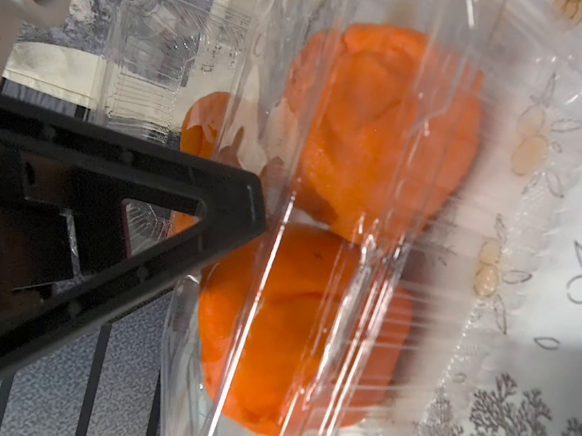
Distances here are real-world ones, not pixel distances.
The straight-line distance between pixel (x=72, y=332) and pixel (x=472, y=282) is 0.109 meters.
Of pixel (x=508, y=247) and pixel (x=44, y=309), the camera is closer to pixel (x=44, y=309).
The distance from pixel (x=468, y=316) to pixel (x=75, y=63) is 0.479 meters.
The distance between the camera and pixel (x=468, y=316) comes out to 0.132 meters.
From where the picture was taken, pixel (x=75, y=63) is about 0.492 meters away.
From the viewpoint of this photo, pixel (x=72, y=332) is 0.104 meters away.
Measured in 3D, the distance from pixel (x=14, y=115) to pixel (x=508, y=247) is 0.126 meters.
Pixel (x=472, y=282) appears at a camera distance of 0.134 meters.
